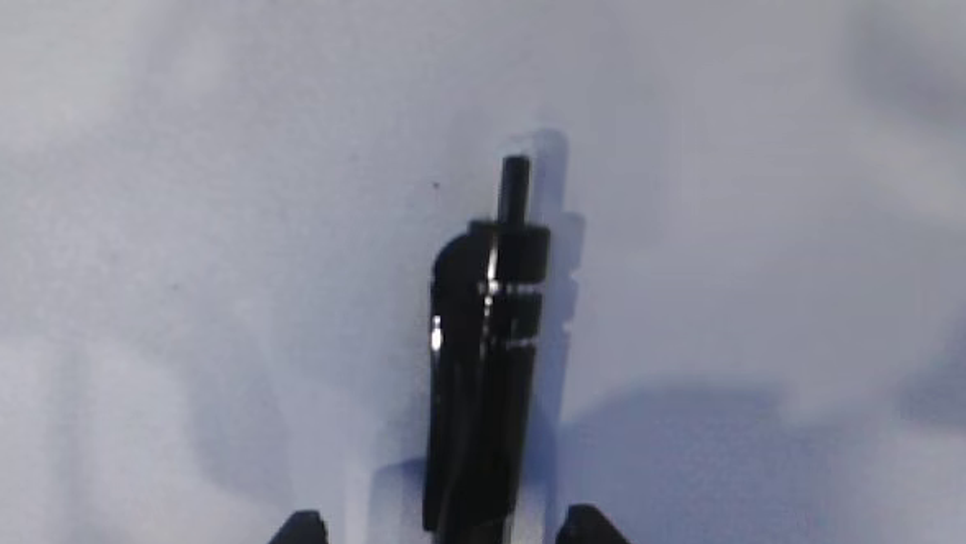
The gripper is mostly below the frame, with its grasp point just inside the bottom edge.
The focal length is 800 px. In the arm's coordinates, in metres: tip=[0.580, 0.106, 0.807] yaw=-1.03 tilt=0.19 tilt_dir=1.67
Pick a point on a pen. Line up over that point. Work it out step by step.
Pen: pixel (490, 275)
Where the gripper would land: (435, 531)
Offset right in the picture ≈ 0.008 m
Offset up in the picture ≈ 0.040 m
Picture right, in the arm's axes = (cos(yaw), sin(yaw)) = (cos(-1.03), sin(-1.03)) = (0.515, -0.857)
Picture up, in the arm's axes = (-sin(yaw), cos(yaw)) = (0.857, 0.515)
Move = offset right · picture right + offset up · picture up = 0.008 · (0.515, -0.857) + 0.040 · (0.857, 0.515) = (0.038, 0.014) m
Goal = tip + move = (0.580, 0.106) + (0.038, 0.014) = (0.618, 0.120) m
Distance to move = √(0.038² + 0.014²) = 0.040 m
Lined up before moving (within 0.02 m)? 0.040 ≥ 0.02, so no
